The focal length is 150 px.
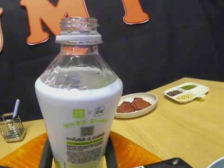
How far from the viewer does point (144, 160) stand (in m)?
0.096

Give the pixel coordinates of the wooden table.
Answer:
(218, 122)

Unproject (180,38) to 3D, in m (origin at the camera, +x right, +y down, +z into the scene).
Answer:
(0.422, -0.289, 0.804)

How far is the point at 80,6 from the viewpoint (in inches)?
24.32

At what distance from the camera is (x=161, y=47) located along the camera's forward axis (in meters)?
0.767

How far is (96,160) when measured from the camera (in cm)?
11.4

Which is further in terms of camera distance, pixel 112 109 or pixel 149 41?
pixel 149 41

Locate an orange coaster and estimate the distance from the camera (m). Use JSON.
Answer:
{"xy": [21, 158], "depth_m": 0.086}

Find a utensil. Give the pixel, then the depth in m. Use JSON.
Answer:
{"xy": [10, 125], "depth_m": 0.396}

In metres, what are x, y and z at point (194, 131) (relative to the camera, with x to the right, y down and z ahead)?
(0.196, 0.128, 0.298)

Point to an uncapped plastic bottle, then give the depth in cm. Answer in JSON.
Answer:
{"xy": [77, 113], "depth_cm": 8.2}

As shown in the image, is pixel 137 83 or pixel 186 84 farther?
pixel 137 83

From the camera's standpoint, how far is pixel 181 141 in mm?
278

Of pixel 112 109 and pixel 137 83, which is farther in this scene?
pixel 137 83

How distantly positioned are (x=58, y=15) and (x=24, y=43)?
219 millimetres

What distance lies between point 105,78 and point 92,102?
0.063 feet

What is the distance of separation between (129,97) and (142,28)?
0.421m

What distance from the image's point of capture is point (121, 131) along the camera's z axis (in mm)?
375

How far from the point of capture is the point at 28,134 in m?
0.434

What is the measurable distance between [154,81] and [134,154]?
0.707 metres

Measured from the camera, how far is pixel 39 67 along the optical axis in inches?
24.32
